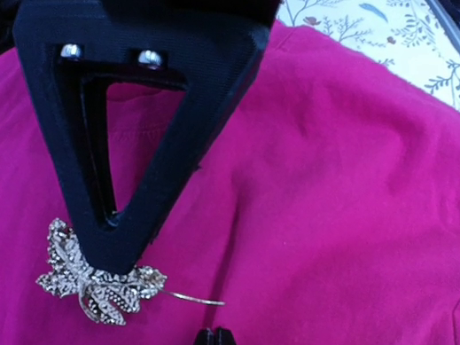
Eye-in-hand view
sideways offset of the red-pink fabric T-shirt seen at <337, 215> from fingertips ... Right by 1.9in
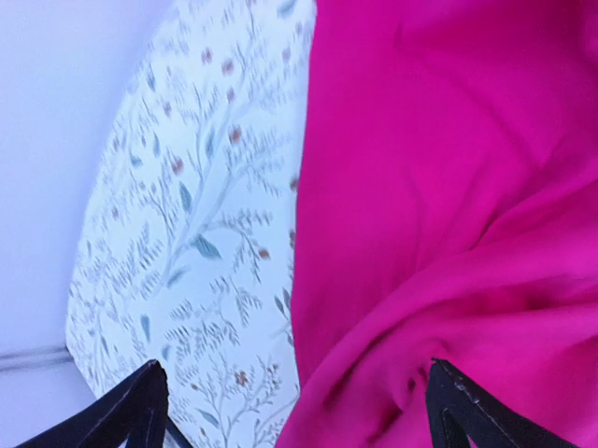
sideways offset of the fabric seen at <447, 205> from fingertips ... Right by 3.4in
